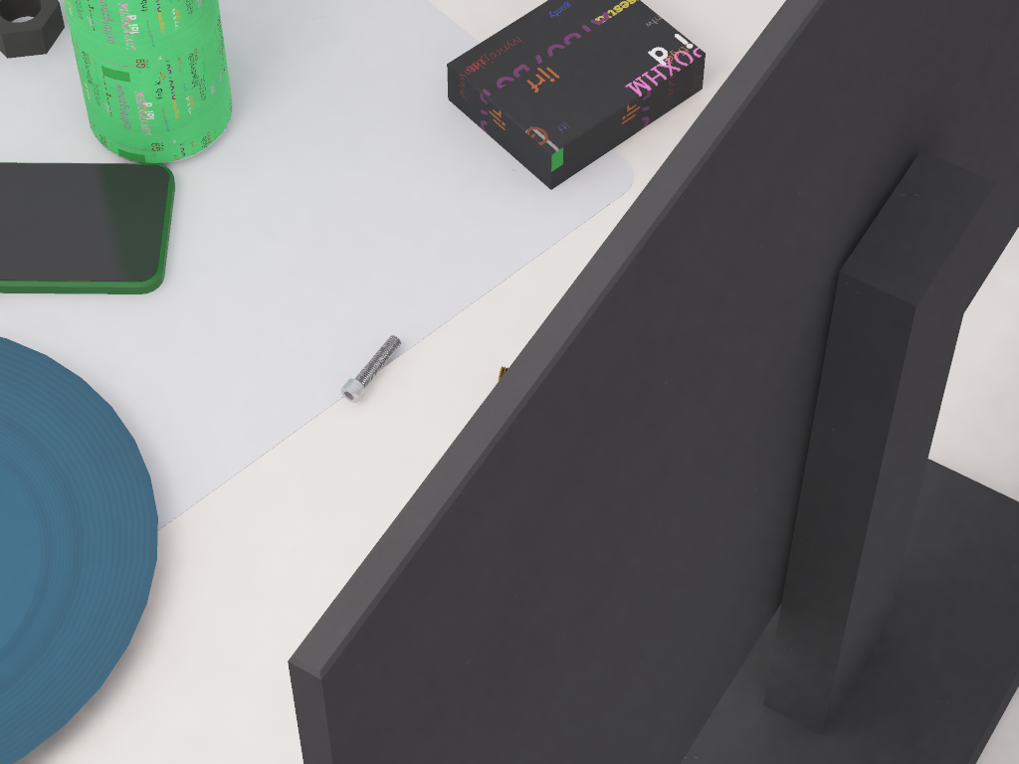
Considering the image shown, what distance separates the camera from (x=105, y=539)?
0.978 meters

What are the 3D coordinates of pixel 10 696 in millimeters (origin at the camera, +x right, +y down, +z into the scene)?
(-192, 121, 938)

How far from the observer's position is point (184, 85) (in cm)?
106.9

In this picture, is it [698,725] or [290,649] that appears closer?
[698,725]

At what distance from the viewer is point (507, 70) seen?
3.633 feet

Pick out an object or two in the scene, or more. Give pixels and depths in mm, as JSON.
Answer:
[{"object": "bolt", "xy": [369, 370], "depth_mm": 1033}, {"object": "nut", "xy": [29, 31], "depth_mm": 1135}]

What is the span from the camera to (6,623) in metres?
0.965

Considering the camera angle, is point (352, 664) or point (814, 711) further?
point (814, 711)

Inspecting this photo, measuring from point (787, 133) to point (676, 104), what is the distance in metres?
0.528

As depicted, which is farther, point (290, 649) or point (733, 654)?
point (290, 649)

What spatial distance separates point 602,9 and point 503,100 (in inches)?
2.87

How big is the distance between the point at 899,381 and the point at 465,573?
0.253 metres

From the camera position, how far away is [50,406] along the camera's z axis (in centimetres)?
101.5

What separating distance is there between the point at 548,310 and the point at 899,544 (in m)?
0.231

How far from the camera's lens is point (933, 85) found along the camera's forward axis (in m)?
0.727

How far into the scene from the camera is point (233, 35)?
1.155m

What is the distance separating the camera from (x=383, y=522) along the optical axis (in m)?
0.998

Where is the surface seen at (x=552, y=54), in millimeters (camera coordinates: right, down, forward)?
(20, -150, 1113)
